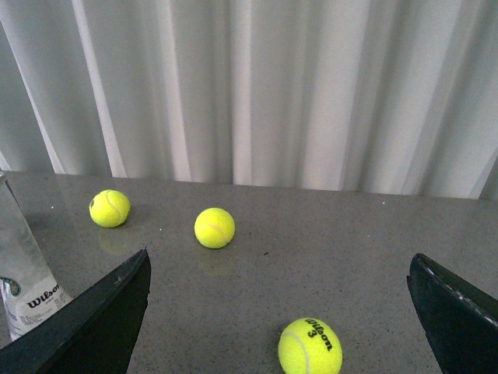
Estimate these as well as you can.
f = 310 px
- the ball seen at 310,350 offset from the fingertips along pointing direction: 112 mm.
- finger alignment to the ball seen at 310,350: Right: 52 mm and down: 223 mm.
